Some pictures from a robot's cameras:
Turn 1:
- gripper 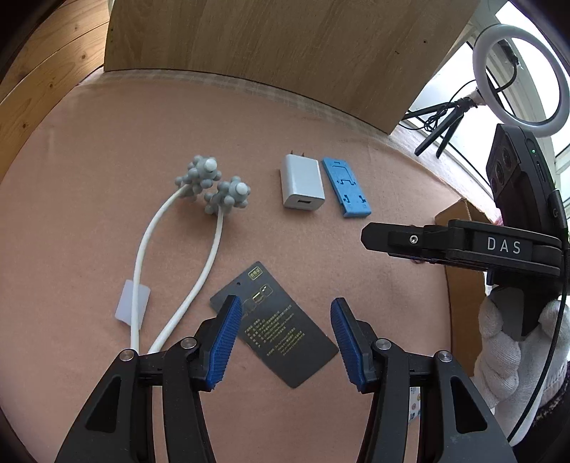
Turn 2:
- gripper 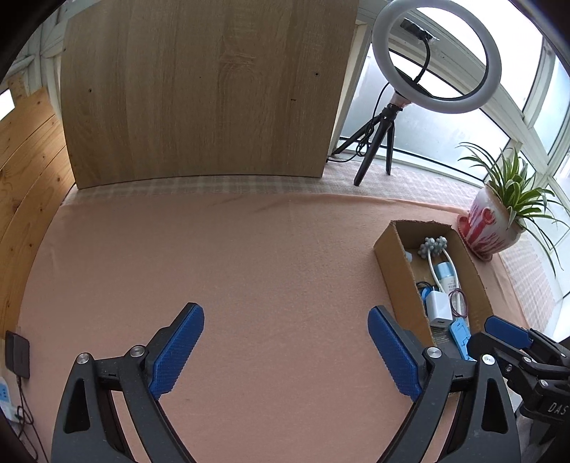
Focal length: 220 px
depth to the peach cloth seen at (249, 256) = 289 mm
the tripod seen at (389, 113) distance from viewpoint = 351 mm
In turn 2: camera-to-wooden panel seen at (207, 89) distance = 268 mm
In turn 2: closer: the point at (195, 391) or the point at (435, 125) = The point at (195, 391)
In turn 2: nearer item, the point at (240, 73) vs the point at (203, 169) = The point at (240, 73)
